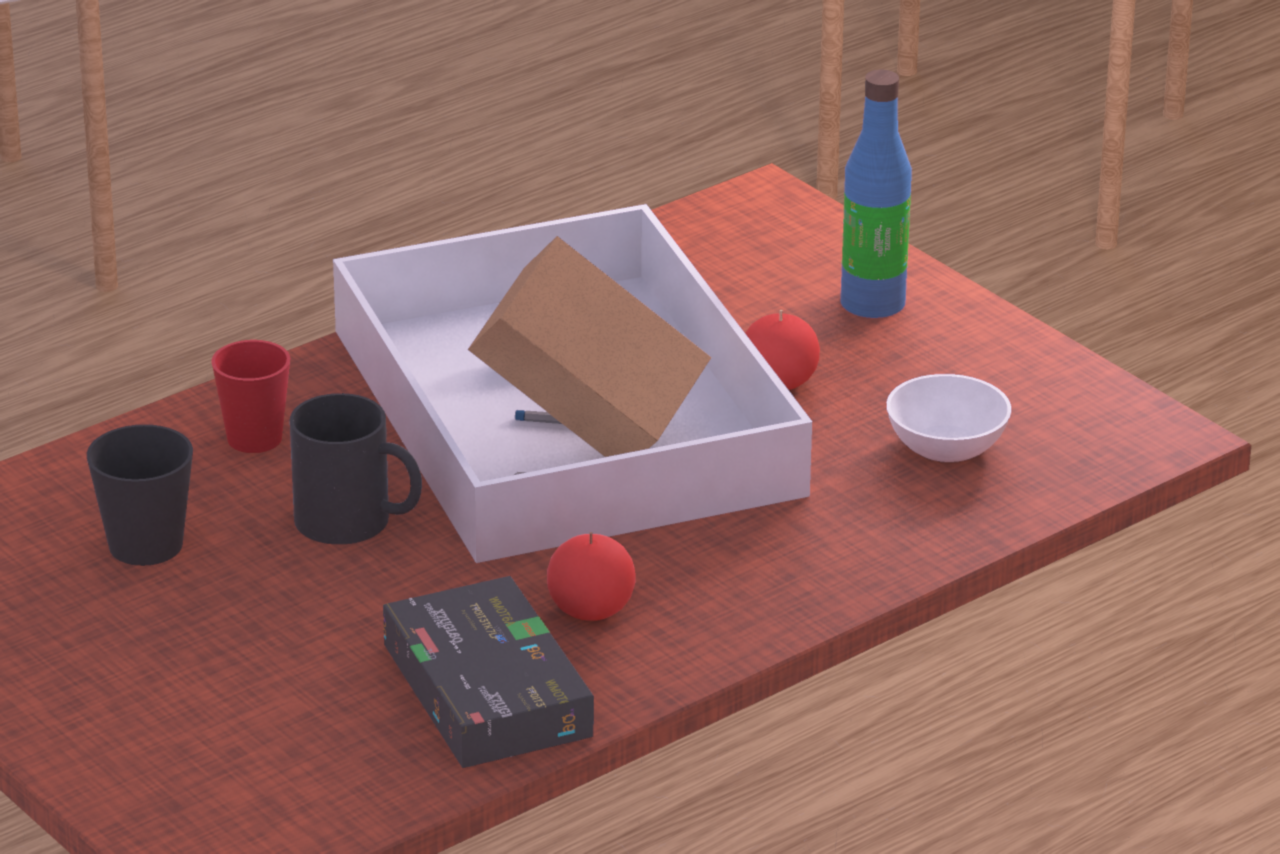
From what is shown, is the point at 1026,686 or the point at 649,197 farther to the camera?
the point at 649,197

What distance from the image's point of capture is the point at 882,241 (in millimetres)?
3848

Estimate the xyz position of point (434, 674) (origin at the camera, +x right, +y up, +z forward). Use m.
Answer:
(-0.161, -0.194, 3.340)

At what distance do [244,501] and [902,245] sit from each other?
2.173ft

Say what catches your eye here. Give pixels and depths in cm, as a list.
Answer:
- bottle [876,207]: 382.9 cm
- box [488,671]: 334.4 cm

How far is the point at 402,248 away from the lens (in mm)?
3841

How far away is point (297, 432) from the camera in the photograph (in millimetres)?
3530

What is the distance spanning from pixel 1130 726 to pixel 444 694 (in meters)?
1.497

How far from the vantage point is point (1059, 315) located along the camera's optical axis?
5.387m

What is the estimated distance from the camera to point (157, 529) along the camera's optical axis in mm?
3518

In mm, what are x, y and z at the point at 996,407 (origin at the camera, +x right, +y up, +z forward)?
(310, 17, 3706)

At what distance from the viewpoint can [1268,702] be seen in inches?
184.34

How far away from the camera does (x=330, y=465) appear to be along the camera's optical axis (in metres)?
3.527

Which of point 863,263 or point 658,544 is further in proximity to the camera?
point 863,263

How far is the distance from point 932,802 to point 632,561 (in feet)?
3.732

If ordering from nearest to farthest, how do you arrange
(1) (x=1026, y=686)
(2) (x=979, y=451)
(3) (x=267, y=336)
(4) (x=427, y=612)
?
(4) (x=427, y=612)
(2) (x=979, y=451)
(1) (x=1026, y=686)
(3) (x=267, y=336)

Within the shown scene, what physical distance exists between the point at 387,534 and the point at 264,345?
0.225 metres

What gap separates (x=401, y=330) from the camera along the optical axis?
3.860 metres
